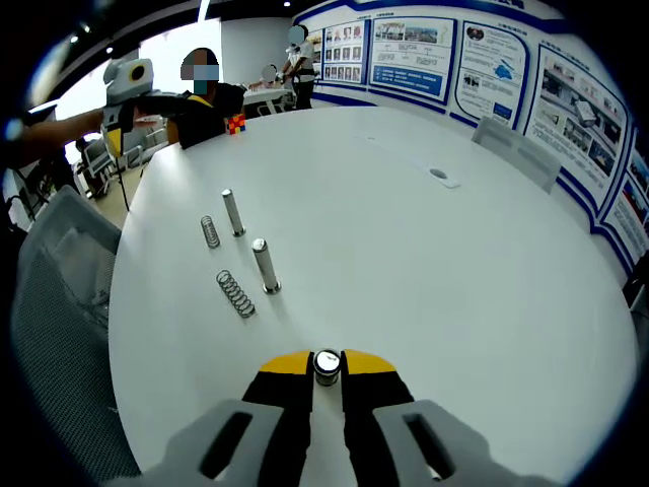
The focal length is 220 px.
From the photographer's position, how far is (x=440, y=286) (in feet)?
0.65

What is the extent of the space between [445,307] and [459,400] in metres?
0.09

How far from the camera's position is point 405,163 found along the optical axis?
0.40 meters

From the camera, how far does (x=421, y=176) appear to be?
364 millimetres

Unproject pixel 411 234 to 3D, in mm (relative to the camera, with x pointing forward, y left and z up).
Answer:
(248, -101, 20)

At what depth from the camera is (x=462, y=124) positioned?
150.1cm

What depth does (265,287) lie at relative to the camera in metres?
0.19

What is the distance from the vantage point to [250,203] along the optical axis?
28.4 cm

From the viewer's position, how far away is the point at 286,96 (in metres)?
1.98

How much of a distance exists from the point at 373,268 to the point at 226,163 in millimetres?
369

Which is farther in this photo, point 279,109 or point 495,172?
point 279,109

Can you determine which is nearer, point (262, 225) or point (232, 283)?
point (232, 283)

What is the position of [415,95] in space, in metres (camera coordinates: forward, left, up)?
(1.770, -0.964, 1.718)

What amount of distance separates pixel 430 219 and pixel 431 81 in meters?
2.29

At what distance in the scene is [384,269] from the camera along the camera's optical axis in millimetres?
211

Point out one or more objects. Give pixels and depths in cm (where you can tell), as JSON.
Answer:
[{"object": "colour cube", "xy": [235, 123], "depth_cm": 53.1}, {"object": "mesh chair", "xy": [61, 305]}]

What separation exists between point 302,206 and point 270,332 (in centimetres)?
17.2
